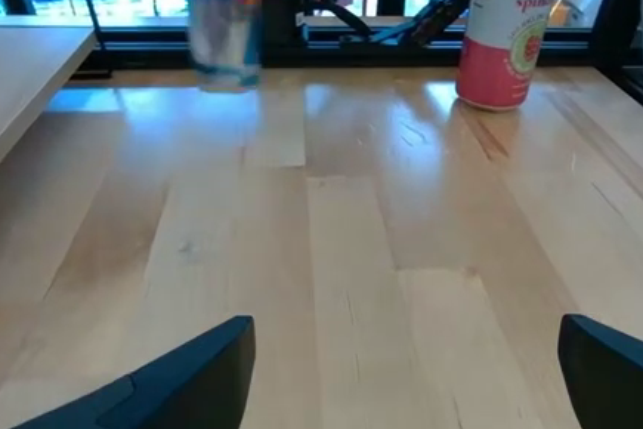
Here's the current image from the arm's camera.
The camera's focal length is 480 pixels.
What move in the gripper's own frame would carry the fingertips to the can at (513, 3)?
111 mm right / 110 mm up / 312 mm forward

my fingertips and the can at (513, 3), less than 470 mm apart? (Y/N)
Y

